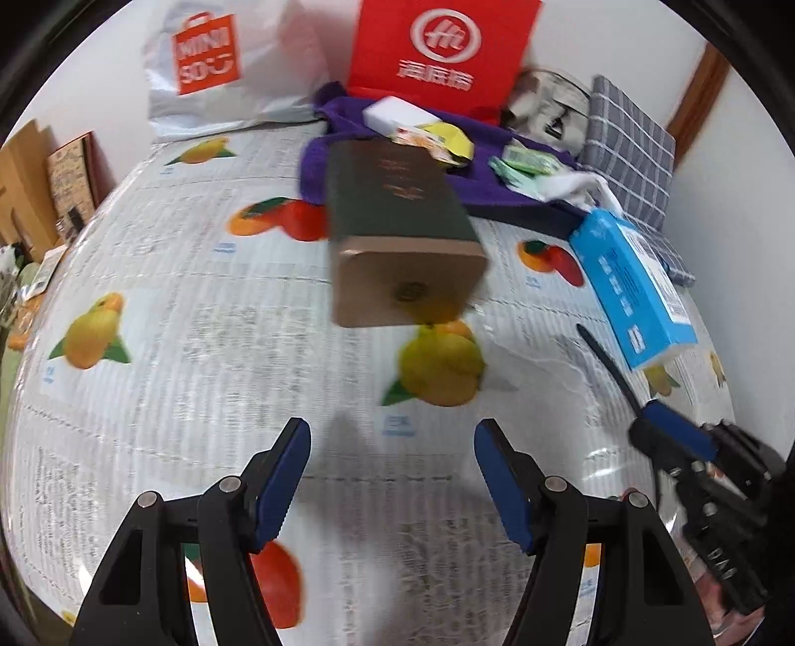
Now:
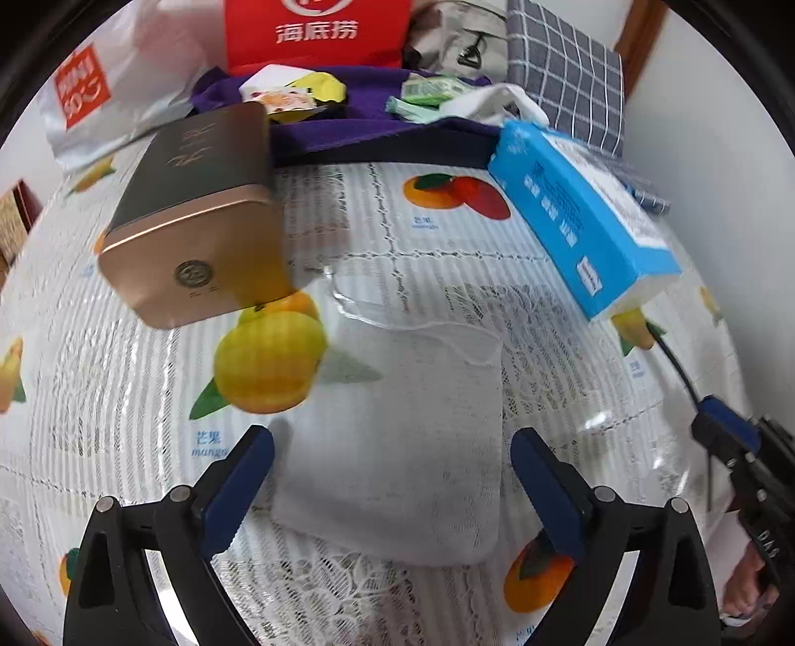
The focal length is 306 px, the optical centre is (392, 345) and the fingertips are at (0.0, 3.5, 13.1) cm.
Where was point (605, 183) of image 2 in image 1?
[655, 269]
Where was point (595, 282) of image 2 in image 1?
[640, 344]
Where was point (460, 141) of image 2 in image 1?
[555, 216]
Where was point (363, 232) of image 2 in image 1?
[495, 282]
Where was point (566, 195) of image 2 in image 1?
[630, 278]
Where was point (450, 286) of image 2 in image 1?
[552, 335]
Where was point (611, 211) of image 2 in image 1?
[657, 294]
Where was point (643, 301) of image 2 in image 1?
[666, 360]
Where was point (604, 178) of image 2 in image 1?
[654, 264]
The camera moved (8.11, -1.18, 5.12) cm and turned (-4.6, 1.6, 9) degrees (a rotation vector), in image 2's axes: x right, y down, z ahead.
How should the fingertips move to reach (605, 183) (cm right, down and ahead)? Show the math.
Same point in image 1: (655, 269)
Lens distortion: too large to triangulate
Depth ≈ 15.6 cm
Right of the camera ≈ 15.2 cm
Down from the camera ≈ -11.5 cm
From the fingertips = (right, down, depth) − fingertips = (15.2, -11.5, 15.6) − (0.0, 3.5, 13.1) = (15.2, -15.0, 2.5) cm
Is that point where the fingertips would close? no
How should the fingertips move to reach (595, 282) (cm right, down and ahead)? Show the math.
Same point in image 1: (640, 344)
Lens distortion: too large to triangulate
Depth ≈ 15.2 cm
Right of the camera ≈ 12.2 cm
Down from the camera ≈ -3.8 cm
From the fingertips = (right, down, depth) − fingertips = (12.2, -3.8, 15.2) − (0.0, 3.5, 13.1) = (12.2, -7.3, 2.1) cm
Is that point where the fingertips would close? no
